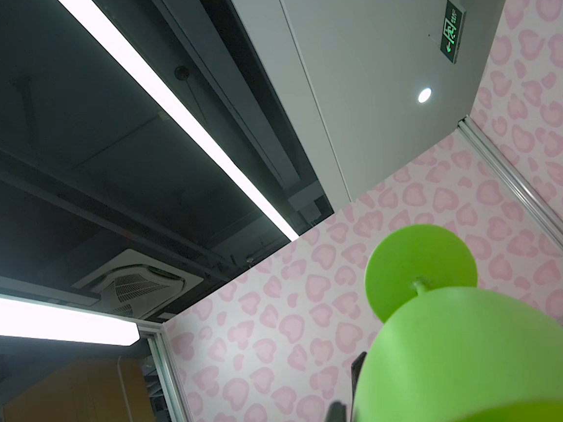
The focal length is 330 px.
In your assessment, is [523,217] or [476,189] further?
[476,189]

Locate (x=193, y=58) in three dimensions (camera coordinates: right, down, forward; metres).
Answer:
(-0.500, -0.860, 2.220)

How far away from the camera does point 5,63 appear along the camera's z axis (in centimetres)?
213.4

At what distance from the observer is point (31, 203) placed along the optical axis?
2.431 metres

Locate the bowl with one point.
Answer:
(492,371)

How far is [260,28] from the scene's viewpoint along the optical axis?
171.7cm

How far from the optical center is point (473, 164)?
0.849m

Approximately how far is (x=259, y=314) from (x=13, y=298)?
1.587 feet

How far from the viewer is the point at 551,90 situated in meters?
0.577

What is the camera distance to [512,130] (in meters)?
0.727

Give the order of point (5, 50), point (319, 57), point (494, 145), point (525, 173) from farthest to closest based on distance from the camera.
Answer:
point (5, 50), point (319, 57), point (494, 145), point (525, 173)

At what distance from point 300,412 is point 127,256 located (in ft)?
7.174

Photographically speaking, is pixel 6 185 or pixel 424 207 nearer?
pixel 424 207

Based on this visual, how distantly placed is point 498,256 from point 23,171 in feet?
7.548

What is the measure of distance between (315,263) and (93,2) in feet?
3.985

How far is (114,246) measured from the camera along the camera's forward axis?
2.651 meters

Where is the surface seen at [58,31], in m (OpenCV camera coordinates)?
(-1.141, -0.883, 2.107)

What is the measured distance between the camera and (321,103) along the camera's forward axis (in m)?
2.194
